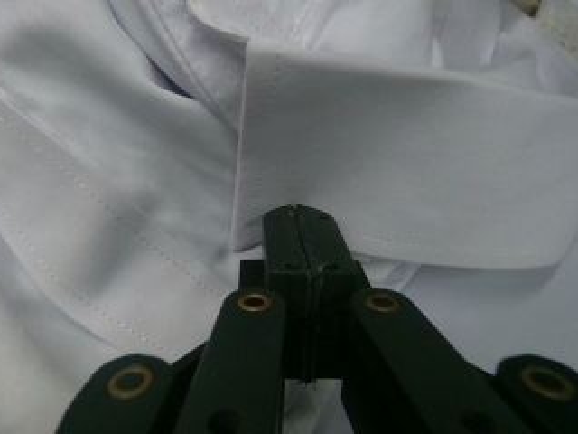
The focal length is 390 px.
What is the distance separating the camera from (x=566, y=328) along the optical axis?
11.1 cm

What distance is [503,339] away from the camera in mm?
109

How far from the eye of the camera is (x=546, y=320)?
11.2 centimetres

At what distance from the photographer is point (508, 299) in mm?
115

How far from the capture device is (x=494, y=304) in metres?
0.115

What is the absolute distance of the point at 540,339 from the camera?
0.109m
